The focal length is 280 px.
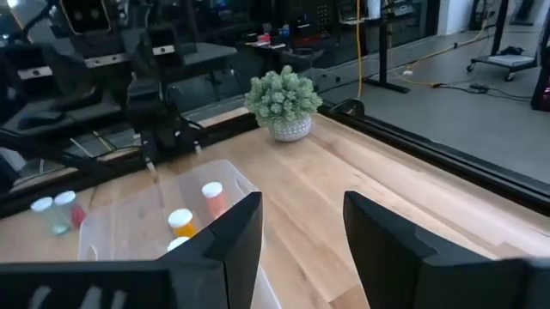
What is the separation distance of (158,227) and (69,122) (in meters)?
0.628

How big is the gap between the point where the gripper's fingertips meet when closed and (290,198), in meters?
0.319

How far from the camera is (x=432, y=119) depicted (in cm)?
240.0

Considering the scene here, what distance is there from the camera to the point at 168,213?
403mm

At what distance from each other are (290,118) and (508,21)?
478.3 cm

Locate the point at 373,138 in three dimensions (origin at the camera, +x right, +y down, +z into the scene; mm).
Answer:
(181, -32, 545)

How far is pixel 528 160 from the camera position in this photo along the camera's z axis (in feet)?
5.674

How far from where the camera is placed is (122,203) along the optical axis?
352 millimetres

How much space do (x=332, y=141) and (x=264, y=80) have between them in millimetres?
182

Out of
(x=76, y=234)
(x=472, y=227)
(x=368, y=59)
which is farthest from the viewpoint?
(x=368, y=59)

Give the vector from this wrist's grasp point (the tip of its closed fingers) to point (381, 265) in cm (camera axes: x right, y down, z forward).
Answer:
(1.7, 1.2, -3.4)

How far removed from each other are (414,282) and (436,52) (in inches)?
193.63

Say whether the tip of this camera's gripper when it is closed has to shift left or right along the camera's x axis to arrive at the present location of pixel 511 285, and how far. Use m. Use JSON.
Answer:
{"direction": "right", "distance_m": 0.021}

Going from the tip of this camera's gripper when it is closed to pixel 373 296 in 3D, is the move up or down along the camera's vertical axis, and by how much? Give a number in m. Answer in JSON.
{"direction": "down", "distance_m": 0.023}

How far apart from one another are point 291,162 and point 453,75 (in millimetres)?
3472

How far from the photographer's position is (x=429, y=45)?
14.899 feet

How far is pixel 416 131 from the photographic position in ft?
7.402

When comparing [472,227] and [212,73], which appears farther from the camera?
[212,73]

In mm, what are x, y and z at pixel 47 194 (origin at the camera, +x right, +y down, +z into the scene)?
(-453, 77, 538)

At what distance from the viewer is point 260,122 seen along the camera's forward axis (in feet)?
1.805

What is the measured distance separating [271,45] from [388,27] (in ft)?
4.729

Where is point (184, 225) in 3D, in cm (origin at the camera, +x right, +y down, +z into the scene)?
(-11.1, 8.2, 32.3)

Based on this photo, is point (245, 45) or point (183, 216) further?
point (245, 45)

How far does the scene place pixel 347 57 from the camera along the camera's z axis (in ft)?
12.913

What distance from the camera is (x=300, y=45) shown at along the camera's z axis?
7.740 ft

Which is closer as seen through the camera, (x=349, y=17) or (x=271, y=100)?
(x=271, y=100)

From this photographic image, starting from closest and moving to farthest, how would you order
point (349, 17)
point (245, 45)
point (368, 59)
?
point (349, 17), point (245, 45), point (368, 59)
